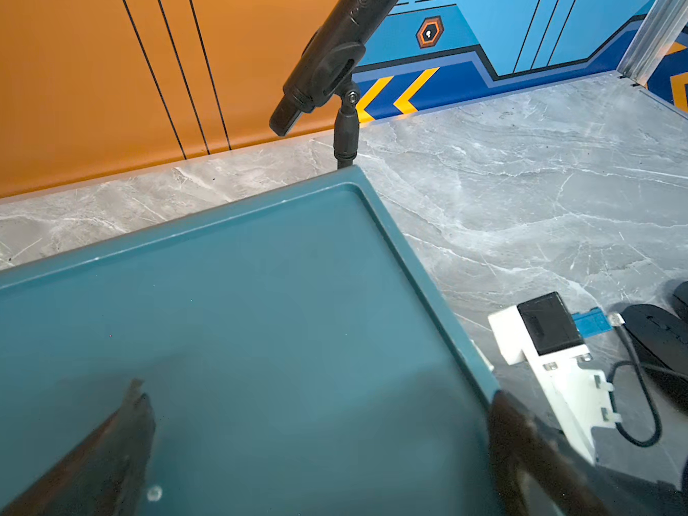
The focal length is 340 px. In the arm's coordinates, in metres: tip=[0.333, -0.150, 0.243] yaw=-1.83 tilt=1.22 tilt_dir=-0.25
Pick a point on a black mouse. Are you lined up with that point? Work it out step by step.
Black mouse: pixel (669, 346)
Going straight down, the gripper lands at: (324, 423)
Offset right in the image ≈ 0.307 m
Offset up in the image ≈ 0.102 m
Image right, in the arm's axes = (cos(yaw), sin(yaw)) = (cos(-1.83), sin(-1.83)) = (-0.256, -0.967)
Image up, in the arm's axes = (-sin(yaw), cos(yaw)) = (0.967, -0.256)
Move = offset right · image right + offset up · image up = 0.307 · (-0.256, -0.967) + 0.102 · (0.967, -0.256) = (0.020, -0.323) m
Goal = tip + move = (0.333, -0.150) + (0.020, -0.323) = (0.353, -0.473) m
Length of the move = √(0.020² + (-0.323)²) = 0.324 m
Lined up (within 0.02 m)? 0.324 ≥ 0.02, so no
